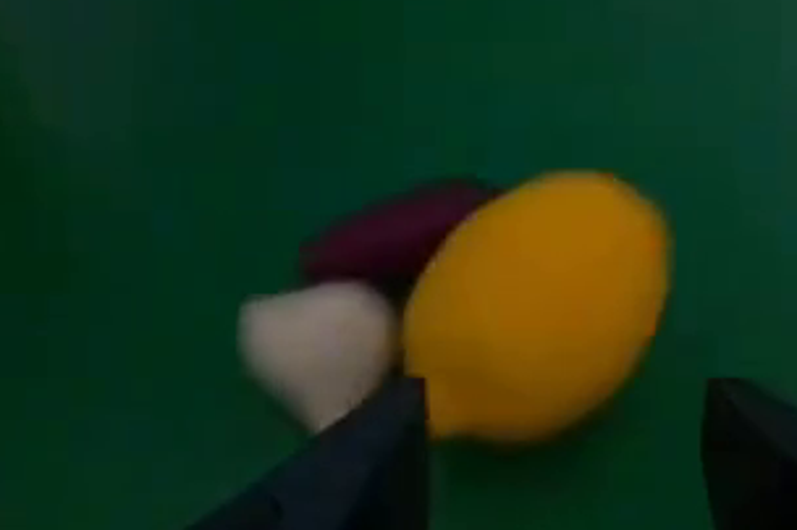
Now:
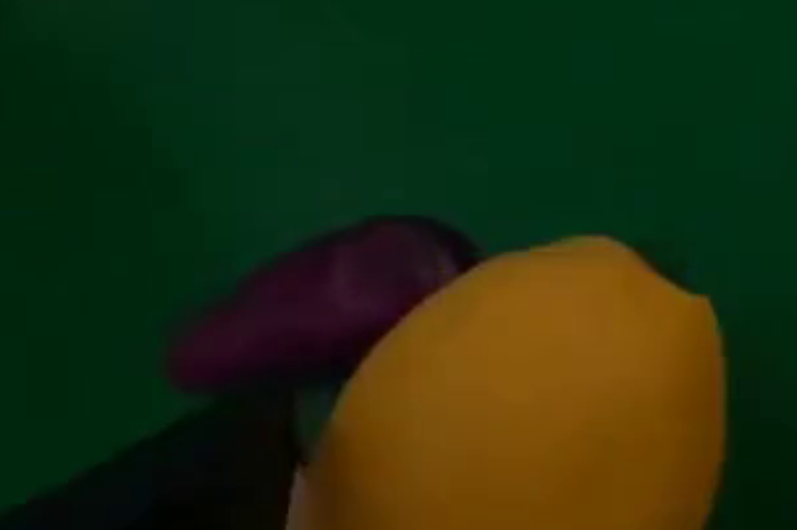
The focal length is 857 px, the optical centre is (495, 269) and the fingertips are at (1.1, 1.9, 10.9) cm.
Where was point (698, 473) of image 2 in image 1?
[648, 310]
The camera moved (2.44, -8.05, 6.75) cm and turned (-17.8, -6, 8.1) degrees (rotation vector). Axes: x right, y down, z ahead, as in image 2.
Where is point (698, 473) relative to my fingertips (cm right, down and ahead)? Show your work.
Same point in image 1: (648, 310)
Lens distortion: small
Without the rotation = (648, 310) rotated by (17.8, 6, -8.1) degrees = (736, 6)
Disparity in y = 6 - 473 = -467 px
Pixels from centre = 6 - 269 = -263 px
Depth = (focal length · move down - pixels from centre · move ahead) / disparity = (857 · (-8.05) - (-263) · 6.75) / (-467) = (-6898.85 - (-1775.25)) / (-467) = -5123.6 / (-467) = 11.0 cm
Right of the camera = (x - centre x) · depth / focal length = (698 - 495) · 11.0 / 857 = 2.6 cm
Down from the camera = (y - centre y) · depth / focal length = (473 - 269) · 11.0 / 857 = 2.6 cm
Offset = (right, down, depth) - fingertips = (2.6, 2.6, 11.0) - (1.1, 1.9, 10.9) = (1.5, 0.7, 0.1) cm
Between the fingers? yes
